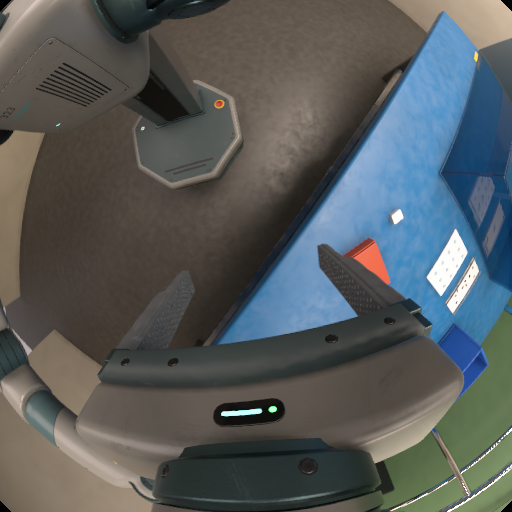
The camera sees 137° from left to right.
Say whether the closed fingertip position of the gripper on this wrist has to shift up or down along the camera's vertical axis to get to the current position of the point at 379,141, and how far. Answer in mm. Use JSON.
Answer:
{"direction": "up", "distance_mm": 323}

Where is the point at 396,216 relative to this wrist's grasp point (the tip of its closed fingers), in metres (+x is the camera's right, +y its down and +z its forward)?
(0.395, -0.123, 0.293)

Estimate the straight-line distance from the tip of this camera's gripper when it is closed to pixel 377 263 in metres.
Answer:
0.453

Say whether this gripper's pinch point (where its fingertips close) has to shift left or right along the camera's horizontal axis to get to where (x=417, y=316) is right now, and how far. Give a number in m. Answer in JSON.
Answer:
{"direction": "right", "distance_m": 0.076}

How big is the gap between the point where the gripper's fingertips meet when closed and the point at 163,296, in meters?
0.091

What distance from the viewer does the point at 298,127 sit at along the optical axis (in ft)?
3.585

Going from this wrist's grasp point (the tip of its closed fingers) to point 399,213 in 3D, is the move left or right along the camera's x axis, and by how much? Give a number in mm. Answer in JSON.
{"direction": "right", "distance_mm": 405}

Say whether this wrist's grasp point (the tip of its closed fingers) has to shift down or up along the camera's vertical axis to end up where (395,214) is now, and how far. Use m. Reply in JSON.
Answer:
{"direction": "up", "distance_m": 0.128}

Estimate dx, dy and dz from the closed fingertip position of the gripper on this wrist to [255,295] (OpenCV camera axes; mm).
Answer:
(0, 96, 375)

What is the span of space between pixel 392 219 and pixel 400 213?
1.30 inches

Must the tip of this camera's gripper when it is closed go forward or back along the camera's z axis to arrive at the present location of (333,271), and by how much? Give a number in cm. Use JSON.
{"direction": "back", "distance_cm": 4.6}

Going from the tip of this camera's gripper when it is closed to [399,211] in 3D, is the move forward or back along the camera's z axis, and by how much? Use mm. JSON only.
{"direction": "forward", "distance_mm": 288}

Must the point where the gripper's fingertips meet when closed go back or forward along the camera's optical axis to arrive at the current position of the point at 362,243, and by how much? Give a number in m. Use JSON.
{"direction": "forward", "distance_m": 0.324}

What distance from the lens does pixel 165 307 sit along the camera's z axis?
0.142 metres

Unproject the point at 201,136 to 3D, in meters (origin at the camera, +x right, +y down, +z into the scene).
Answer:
(-0.255, -0.560, 0.870)

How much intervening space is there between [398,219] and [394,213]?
23 millimetres

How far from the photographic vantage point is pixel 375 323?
6.8 centimetres

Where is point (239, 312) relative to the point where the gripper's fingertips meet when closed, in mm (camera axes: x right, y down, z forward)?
(-47, 154, 406)

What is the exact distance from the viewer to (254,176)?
1.182 meters
